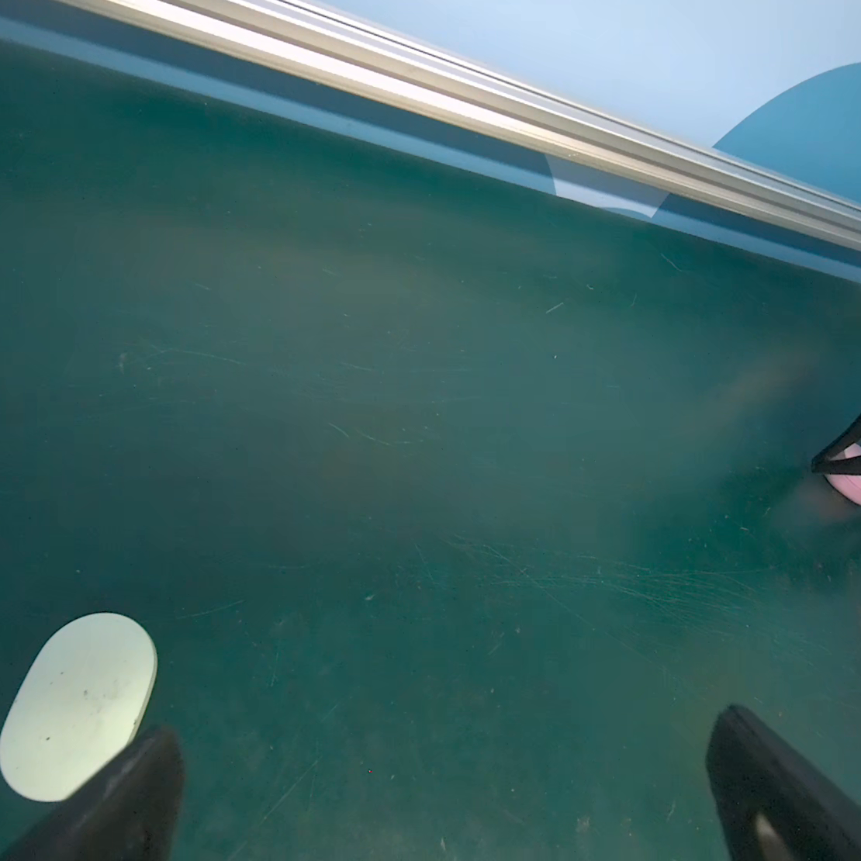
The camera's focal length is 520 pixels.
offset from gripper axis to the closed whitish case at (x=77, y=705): 12.9 centimeters left; 7.7 centimeters down
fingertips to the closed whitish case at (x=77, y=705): 16.3 centimeters
